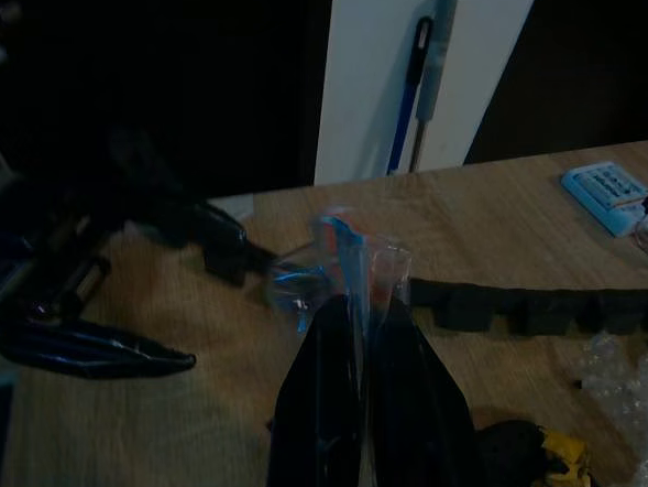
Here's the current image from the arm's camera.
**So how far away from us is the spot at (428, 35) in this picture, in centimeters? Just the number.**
73.2

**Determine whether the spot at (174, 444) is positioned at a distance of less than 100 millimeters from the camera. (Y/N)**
N

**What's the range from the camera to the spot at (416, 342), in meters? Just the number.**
0.083

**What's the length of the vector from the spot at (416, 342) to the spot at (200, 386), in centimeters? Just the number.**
21.9

